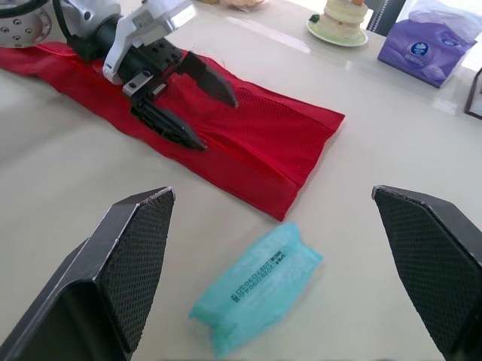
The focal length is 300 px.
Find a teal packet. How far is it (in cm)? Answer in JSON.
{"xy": [253, 295], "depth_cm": 20.1}
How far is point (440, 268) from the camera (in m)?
0.07
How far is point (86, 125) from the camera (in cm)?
31.1
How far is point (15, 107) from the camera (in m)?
0.32
